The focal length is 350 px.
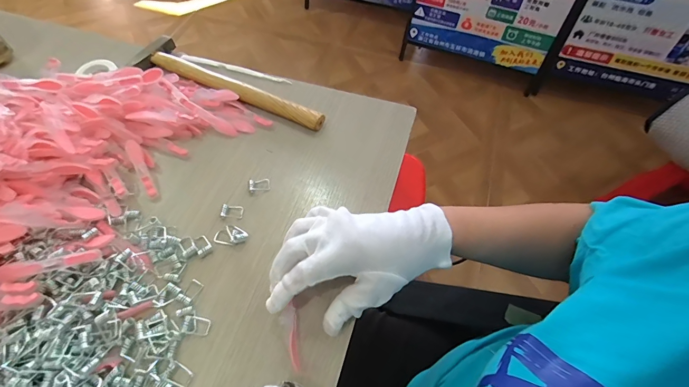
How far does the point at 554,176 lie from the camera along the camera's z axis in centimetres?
135.4

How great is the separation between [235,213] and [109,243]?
114mm

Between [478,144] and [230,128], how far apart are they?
1173 millimetres

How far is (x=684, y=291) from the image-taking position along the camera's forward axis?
205 millimetres

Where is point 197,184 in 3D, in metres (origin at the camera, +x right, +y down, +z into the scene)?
(-0.159, -0.009, 0.375)

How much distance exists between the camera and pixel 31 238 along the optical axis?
31.3 cm

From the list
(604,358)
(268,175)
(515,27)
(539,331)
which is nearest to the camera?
(604,358)

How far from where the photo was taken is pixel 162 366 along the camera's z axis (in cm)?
27.9

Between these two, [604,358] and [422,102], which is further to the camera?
[422,102]

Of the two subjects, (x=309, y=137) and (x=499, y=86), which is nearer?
(x=309, y=137)

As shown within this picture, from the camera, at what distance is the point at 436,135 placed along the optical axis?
53.73 inches

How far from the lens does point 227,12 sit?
1686 mm

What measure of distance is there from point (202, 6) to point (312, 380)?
1.879 metres

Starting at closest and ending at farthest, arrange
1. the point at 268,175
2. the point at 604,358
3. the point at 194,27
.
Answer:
the point at 604,358, the point at 268,175, the point at 194,27

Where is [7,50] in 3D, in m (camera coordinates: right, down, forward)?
(-0.453, -0.192, 0.464)

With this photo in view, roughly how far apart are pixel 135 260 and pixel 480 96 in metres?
1.450

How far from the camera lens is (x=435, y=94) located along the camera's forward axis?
148.8 cm

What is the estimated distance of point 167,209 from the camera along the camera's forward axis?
35.6 cm

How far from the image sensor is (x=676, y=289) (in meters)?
0.208

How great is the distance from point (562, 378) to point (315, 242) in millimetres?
183

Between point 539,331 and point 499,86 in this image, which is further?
point 499,86

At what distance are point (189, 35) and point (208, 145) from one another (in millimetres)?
1483

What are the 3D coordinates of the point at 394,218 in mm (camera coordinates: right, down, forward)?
(45, 22, 306)
